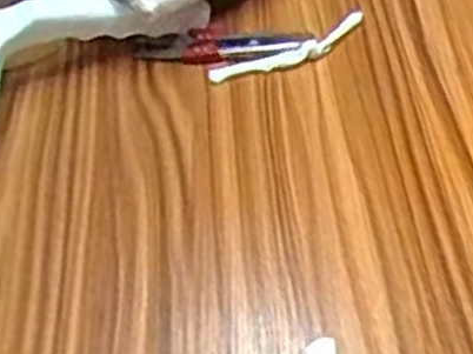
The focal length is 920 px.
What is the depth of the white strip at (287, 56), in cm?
52.4
